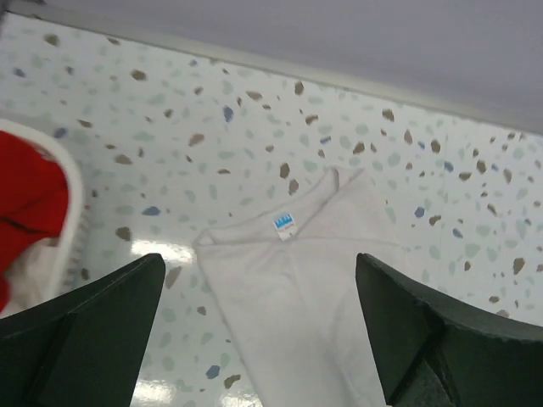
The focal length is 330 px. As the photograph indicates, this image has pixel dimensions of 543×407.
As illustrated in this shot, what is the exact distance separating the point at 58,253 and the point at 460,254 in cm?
44.7

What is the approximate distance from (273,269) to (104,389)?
11.61 inches

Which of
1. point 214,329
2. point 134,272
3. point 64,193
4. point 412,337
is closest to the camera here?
point 412,337

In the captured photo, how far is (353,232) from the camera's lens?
40.8 cm

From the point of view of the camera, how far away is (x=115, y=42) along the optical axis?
1.394 ft

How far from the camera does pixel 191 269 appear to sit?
14.74 inches

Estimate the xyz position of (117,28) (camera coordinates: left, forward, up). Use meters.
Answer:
(0.209, 0.428, 0.233)

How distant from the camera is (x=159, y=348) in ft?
1.156

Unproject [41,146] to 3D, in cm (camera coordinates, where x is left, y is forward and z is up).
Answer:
(21.4, 29.8, 5.5)

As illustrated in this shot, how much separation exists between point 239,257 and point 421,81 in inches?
12.96

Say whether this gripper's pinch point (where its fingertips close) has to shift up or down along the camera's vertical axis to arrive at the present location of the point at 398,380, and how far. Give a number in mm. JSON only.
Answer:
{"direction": "down", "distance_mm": 28}

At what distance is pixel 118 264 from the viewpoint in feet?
1.199

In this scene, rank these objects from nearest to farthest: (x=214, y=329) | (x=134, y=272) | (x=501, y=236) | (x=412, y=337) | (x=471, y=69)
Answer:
(x=412, y=337), (x=134, y=272), (x=214, y=329), (x=471, y=69), (x=501, y=236)

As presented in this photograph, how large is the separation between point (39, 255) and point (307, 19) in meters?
0.361

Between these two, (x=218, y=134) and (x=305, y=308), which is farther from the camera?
(x=218, y=134)

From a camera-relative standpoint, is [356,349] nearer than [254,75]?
Yes

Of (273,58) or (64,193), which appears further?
(273,58)

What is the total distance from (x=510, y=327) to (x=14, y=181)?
34.9 cm

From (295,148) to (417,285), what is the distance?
336 millimetres

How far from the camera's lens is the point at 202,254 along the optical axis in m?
0.380

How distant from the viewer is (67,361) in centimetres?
7.8

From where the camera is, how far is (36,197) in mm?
295

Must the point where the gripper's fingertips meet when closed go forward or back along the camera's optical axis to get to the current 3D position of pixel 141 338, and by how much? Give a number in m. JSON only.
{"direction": "back", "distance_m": 0.026}

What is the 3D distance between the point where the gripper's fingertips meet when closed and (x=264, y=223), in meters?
0.248

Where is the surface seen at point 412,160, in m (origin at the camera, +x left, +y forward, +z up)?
(-0.182, 0.442, 0.061)

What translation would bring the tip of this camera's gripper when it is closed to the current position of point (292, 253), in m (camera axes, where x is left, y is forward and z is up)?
(-0.026, 0.245, -0.031)

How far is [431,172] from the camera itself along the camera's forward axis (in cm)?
44.2
